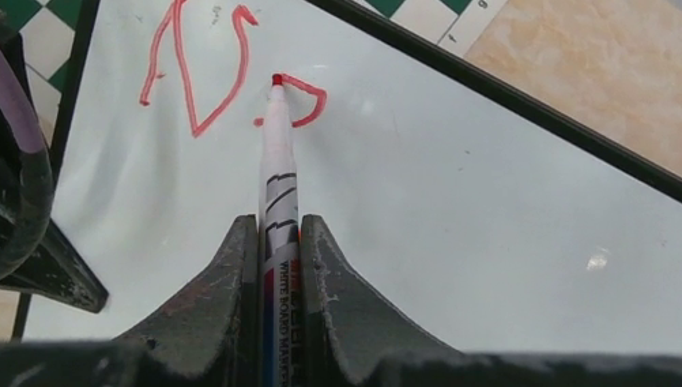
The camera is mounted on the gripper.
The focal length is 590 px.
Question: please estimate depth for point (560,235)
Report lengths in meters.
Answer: About 0.184 m from the camera.

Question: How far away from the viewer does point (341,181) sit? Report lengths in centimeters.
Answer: It's about 19.1 cm away.

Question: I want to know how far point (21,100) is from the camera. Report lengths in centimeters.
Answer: Around 14.7 cm.

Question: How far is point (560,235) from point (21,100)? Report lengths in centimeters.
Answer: About 15.8 cm, straight-line.

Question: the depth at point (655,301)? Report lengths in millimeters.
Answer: Point (655,301) sits about 190 mm away.

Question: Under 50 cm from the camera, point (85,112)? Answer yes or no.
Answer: Yes.

